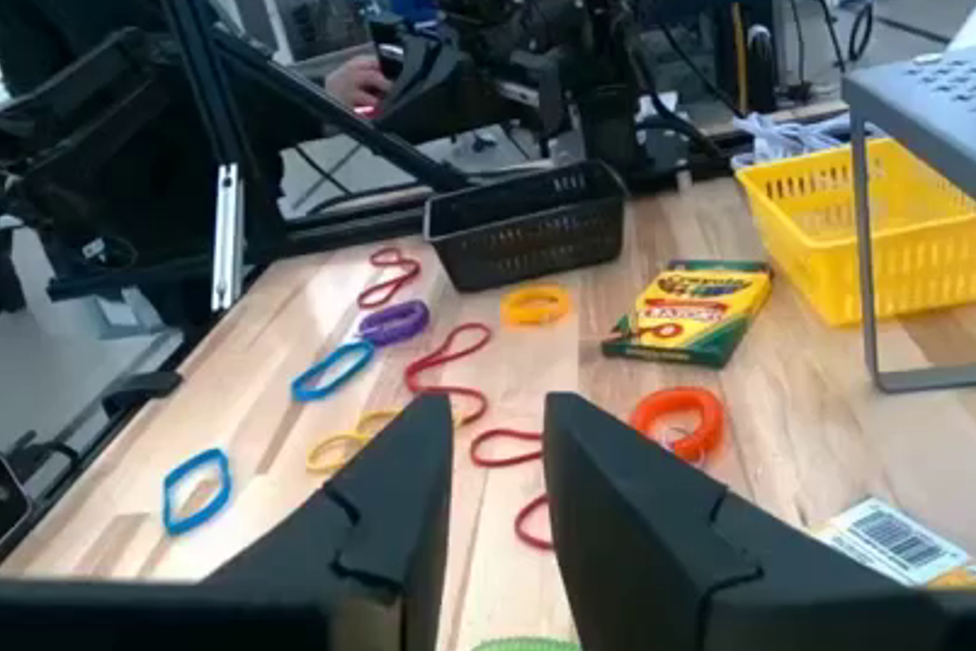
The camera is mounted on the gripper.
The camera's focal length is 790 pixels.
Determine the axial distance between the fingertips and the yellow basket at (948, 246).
Approximately 0.272 meters
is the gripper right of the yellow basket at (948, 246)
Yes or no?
No
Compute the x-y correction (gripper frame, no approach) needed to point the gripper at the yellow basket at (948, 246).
0.246 meters right; 0.060 meters down
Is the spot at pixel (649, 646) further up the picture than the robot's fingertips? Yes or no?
No
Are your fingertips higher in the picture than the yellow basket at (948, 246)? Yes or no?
No
